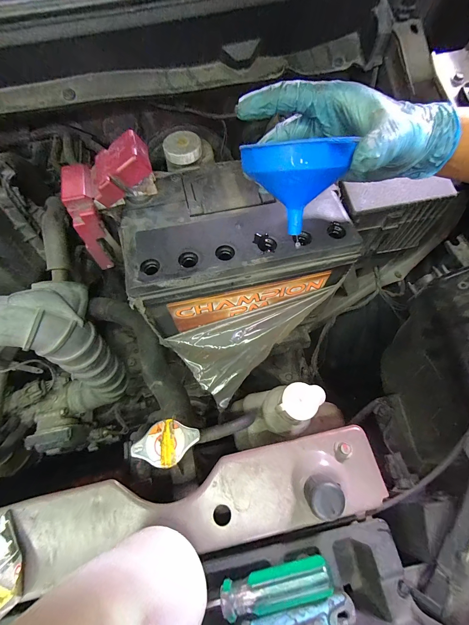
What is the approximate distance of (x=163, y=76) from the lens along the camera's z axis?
35.4cm

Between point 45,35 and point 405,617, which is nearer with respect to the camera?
point 405,617

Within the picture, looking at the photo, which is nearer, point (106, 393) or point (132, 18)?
point (132, 18)

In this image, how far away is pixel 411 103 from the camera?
0.224 m

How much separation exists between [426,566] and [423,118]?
0.382 meters

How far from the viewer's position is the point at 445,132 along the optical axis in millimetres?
231

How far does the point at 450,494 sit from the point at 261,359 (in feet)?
0.737

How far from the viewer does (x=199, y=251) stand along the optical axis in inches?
11.38

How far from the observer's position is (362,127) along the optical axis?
21.8 cm

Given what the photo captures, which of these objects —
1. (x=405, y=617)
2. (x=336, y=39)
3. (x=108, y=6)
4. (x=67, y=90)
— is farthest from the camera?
(x=336, y=39)

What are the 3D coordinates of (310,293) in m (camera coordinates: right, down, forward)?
(0.101, -0.026, 0.361)

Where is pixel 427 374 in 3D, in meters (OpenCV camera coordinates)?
(0.226, 0.073, 0.318)

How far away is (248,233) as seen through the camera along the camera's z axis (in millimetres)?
300

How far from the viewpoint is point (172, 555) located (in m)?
0.207

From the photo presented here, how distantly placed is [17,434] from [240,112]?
0.503 metres

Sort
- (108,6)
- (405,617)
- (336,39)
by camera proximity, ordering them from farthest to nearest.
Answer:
(336,39) → (108,6) → (405,617)

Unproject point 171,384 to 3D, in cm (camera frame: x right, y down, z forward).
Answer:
(-8.4, 9.7, 36.6)

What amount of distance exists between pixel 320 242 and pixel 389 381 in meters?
0.228

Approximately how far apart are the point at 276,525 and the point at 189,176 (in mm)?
383

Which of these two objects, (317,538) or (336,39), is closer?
(317,538)

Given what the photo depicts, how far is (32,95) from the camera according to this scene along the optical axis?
12.97 inches

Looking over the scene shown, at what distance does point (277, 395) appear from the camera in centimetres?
34.3

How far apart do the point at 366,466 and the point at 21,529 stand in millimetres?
320
